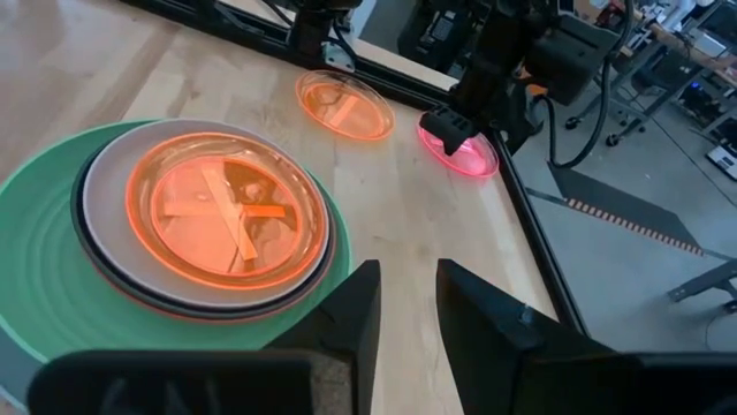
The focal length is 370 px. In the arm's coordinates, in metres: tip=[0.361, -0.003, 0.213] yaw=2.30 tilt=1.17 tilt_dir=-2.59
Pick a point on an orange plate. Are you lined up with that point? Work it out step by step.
Orange plate: pixel (225, 219)
Where the gripper would land if lowered vertically: below the image
Gap right in the image ≈ -0.068 m
Gap up in the image ≈ 0.144 m
Image right, in the arm's axes = (cos(yaw), sin(yaw)) = (cos(2.30), sin(2.30)) = (-0.666, 0.746)
Image up, in the arm's axes = (-sin(yaw), cos(yaw)) = (-0.746, -0.666)
Move = gap right · image right + gap up · image up = -0.068 · (-0.666, 0.746) + 0.144 · (-0.746, -0.666) = (-0.062, -0.147) m
Target = tip + move = (0.361, -0.003) + (-0.062, -0.147) = (0.299, -0.150) m
Distance to move = √((-0.062)² + (-0.147)²) = 0.160 m
Lined up (within 0.02 m)? 0.160 ≥ 0.02, so no
